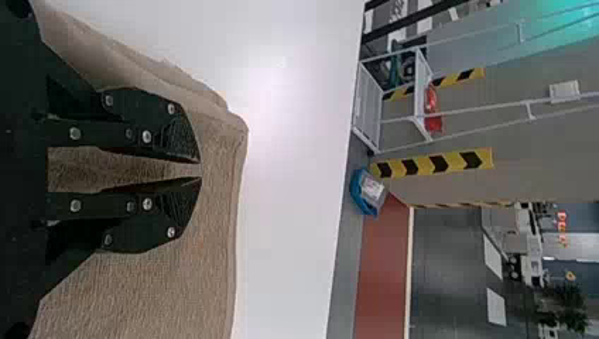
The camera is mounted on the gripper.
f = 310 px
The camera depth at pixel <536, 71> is 6 feet.
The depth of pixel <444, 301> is 11 feet.
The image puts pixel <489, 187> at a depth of 7 feet.
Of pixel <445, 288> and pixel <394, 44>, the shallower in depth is pixel <394, 44>.
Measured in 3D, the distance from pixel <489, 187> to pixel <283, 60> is 7 feet.
